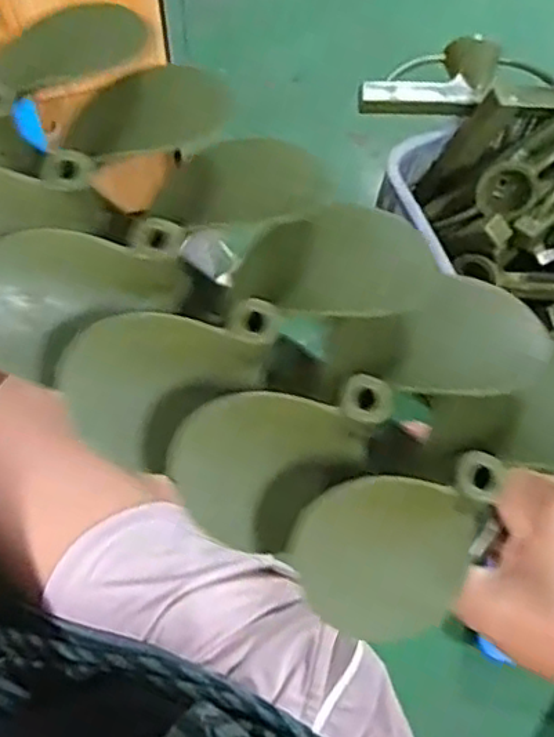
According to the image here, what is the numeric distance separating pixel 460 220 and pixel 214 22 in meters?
0.64

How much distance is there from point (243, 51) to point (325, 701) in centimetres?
120.2

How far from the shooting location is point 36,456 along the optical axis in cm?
61.9

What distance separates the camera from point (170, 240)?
31.6cm

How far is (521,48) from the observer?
167.1 cm

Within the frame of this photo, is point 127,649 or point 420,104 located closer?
point 127,649

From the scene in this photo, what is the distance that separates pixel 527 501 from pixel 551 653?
0.06 metres

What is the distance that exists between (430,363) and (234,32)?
1267 millimetres

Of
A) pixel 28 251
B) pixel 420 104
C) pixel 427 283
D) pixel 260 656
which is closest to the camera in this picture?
pixel 28 251

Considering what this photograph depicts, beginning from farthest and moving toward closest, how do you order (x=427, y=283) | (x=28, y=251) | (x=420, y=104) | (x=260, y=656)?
(x=420, y=104), (x=260, y=656), (x=427, y=283), (x=28, y=251)

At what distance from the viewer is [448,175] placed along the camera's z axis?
114.2 centimetres

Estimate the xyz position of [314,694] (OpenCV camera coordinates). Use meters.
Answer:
(0.023, 0.212, 0.527)

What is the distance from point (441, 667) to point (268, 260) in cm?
93.0

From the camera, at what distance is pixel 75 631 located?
571 millimetres

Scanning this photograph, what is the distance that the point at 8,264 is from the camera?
0.968ft

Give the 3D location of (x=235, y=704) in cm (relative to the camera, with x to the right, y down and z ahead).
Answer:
(-2.6, 20.7, 49.6)

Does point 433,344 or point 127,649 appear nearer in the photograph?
point 433,344

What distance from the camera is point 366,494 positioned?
0.962 feet

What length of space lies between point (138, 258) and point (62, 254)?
3.1cm

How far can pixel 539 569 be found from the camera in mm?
345

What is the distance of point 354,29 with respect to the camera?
1.55 metres

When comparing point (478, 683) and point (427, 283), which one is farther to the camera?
point (478, 683)

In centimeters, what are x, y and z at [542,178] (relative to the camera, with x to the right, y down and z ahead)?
(35.1, -25.3, 106.3)
